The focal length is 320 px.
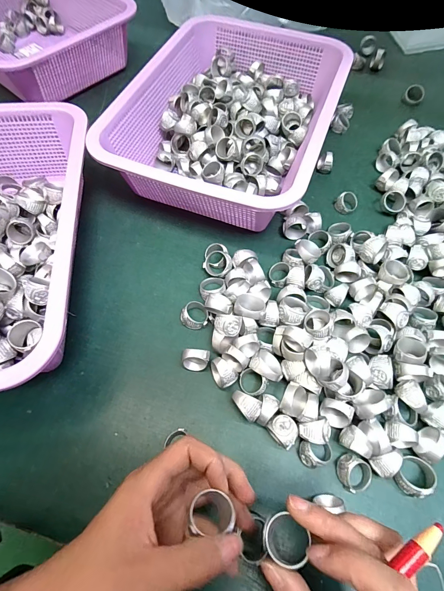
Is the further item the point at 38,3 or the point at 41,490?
the point at 38,3

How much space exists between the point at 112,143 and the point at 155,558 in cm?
35.4

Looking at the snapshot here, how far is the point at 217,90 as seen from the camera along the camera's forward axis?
0.401 m

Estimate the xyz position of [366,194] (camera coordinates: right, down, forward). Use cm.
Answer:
(17.8, -12.5, 39.3)

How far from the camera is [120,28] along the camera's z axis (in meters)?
0.449

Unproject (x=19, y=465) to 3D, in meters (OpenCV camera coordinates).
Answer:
(-0.162, 0.136, 0.256)

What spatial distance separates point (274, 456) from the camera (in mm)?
260

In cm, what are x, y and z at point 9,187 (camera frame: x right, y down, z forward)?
(-24.7, -12.6, 37.1)

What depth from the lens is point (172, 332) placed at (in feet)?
1.017

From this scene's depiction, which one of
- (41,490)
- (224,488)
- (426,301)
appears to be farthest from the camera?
(426,301)

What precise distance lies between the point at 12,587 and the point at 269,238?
0.335 metres

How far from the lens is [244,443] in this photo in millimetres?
265

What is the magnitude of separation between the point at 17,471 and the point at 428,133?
572mm

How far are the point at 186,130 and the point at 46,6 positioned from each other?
42.4 centimetres

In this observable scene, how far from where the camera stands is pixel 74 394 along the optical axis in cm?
28.3

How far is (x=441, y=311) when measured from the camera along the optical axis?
0.992 ft

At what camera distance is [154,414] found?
0.273 m

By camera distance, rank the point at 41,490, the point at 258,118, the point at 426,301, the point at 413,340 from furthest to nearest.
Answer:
the point at 258,118, the point at 426,301, the point at 413,340, the point at 41,490

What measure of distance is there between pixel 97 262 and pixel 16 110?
18.7 cm

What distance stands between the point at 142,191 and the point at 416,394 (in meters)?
0.338

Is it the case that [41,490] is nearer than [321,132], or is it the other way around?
[41,490]

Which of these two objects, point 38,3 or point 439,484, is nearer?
point 439,484

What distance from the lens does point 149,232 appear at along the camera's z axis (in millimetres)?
368
